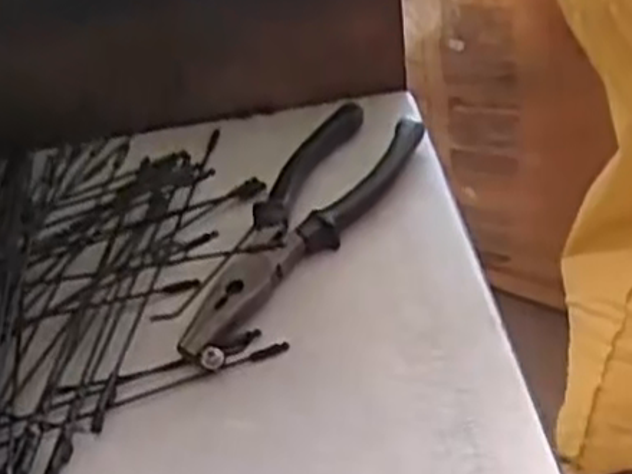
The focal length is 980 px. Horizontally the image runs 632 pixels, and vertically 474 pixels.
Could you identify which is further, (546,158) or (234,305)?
(546,158)

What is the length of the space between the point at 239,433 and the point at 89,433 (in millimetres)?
59

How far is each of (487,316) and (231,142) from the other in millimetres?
188

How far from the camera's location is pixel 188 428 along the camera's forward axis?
0.392 m

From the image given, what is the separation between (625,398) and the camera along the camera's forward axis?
1150 mm

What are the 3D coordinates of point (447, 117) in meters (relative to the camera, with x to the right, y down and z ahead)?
(0.160, -0.147, 1.201)

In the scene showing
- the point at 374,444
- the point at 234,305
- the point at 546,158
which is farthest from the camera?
the point at 546,158

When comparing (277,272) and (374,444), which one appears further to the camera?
(277,272)

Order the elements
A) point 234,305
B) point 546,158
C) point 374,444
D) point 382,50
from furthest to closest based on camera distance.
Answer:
point 546,158 > point 382,50 > point 234,305 > point 374,444

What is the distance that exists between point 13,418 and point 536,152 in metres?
0.916

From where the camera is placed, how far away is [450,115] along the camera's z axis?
1.198m

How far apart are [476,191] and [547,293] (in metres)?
0.233

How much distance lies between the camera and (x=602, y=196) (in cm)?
116.5

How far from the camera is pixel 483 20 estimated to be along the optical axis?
111.2cm

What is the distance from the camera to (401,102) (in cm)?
53.1

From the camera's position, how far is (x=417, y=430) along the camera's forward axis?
0.383 meters

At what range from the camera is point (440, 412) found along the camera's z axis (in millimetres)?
385

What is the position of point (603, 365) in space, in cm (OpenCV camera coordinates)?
(33.8, 15.1, 116.4)

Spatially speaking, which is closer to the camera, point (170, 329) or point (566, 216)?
point (170, 329)

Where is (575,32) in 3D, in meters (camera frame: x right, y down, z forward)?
(0.280, -0.221, 1.061)

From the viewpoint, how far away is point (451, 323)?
423 millimetres

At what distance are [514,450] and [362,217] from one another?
14.4 cm

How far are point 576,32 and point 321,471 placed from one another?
797 mm
